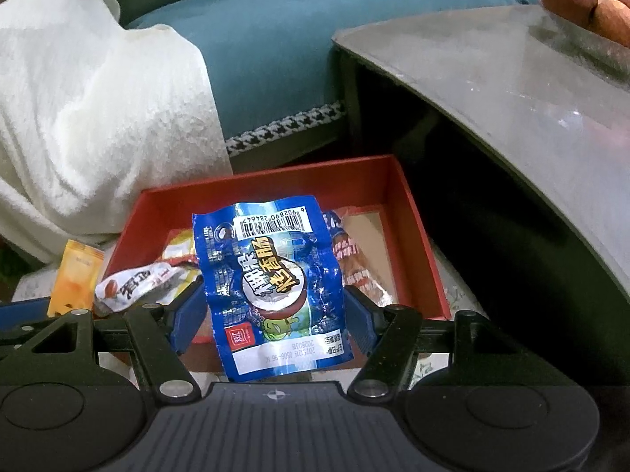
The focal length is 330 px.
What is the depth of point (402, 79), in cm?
24.1
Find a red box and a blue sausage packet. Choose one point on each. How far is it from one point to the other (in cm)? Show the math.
Red box: pixel (363, 182), depth ≈ 34.0 cm
Blue sausage packet: pixel (267, 263), depth ≈ 14.4 cm
Gap across the image ≈ 11.1 cm
Depth gap = 34.0 - 14.4 = 19.6 cm
Distance = √(gap across the image² + depth gap²) = √(11.1² + 19.6²) = 22.5 cm
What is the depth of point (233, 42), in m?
0.347
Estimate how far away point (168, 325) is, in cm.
9.7
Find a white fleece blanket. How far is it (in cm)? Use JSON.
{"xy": [54, 112], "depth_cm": 33.4}
